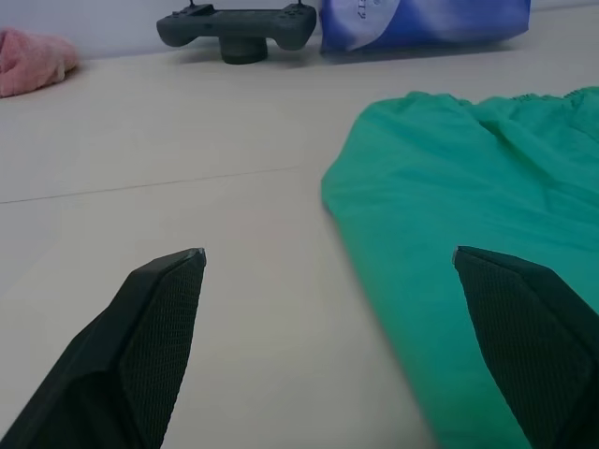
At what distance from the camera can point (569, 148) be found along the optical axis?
24.7 cm

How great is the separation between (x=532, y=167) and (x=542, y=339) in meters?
0.20

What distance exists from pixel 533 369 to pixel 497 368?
0.01 metres

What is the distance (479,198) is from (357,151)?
8.3 centimetres

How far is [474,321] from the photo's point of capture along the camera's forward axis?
0.305ft

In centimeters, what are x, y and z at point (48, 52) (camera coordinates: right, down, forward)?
(-33.0, -22.9, 47.7)

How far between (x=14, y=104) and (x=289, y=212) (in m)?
0.43

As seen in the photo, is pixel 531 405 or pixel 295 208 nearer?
pixel 531 405

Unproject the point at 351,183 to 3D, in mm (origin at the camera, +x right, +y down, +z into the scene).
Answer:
(31, -26, 223)

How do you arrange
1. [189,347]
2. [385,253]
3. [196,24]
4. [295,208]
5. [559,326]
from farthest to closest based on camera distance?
[196,24] → [295,208] → [385,253] → [189,347] → [559,326]

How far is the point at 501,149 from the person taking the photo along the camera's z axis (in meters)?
0.25

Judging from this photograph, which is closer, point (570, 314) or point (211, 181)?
point (570, 314)

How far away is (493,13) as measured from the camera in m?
0.43

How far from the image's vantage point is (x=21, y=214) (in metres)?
0.25

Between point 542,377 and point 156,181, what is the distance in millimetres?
260

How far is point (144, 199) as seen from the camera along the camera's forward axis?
254 mm

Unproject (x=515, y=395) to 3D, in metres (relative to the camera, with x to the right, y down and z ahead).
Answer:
(0.045, 0.035, 0.076)

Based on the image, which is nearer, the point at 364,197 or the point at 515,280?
the point at 515,280

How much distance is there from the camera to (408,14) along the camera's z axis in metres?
0.43

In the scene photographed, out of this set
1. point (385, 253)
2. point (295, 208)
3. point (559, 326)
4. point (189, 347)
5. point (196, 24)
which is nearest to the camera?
point (559, 326)

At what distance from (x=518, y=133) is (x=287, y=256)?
0.600ft

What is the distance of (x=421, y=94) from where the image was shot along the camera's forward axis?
1.012ft

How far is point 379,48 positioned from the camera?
45.9 centimetres
